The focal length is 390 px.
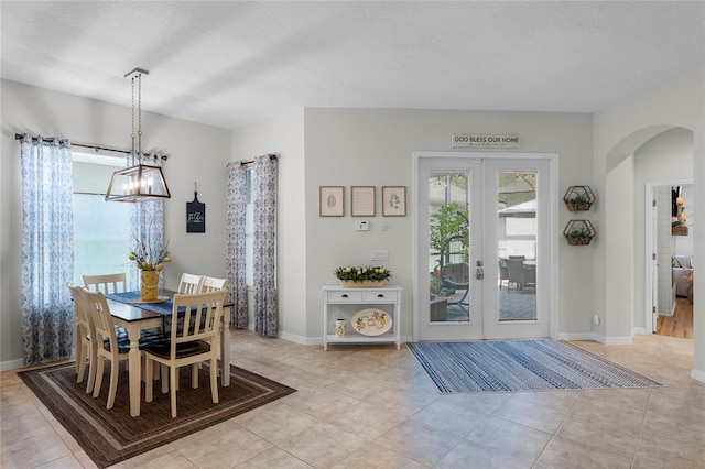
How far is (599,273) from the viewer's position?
4867 millimetres

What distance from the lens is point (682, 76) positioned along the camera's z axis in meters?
3.77

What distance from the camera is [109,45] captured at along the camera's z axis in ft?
10.6

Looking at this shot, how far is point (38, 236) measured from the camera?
4039 mm

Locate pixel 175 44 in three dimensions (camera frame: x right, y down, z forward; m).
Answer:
(-1.45, -1.55, 3.22)

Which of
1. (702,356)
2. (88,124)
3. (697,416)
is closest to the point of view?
(697,416)

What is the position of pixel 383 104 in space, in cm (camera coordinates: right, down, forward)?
(37, -155, 466)

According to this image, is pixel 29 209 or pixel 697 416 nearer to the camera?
pixel 697 416

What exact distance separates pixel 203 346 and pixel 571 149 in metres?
4.76

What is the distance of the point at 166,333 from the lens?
3.55 meters

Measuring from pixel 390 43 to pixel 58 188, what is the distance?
3708 millimetres

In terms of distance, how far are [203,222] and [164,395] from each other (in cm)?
274

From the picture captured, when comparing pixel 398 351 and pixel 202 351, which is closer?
pixel 202 351

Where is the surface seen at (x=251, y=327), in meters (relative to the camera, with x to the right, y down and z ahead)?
(-1.44, 1.33, 5.61)

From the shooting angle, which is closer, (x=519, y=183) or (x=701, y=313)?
(x=701, y=313)

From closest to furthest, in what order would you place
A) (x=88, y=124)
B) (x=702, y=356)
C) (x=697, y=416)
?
1. (x=697, y=416)
2. (x=702, y=356)
3. (x=88, y=124)

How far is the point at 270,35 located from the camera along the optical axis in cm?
308

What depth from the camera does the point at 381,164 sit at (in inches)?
191

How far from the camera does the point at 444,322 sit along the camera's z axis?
492cm

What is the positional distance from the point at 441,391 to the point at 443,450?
3.04 feet

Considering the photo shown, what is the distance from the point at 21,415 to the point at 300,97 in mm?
3793

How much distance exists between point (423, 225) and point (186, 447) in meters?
3.42

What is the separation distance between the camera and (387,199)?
15.8 ft
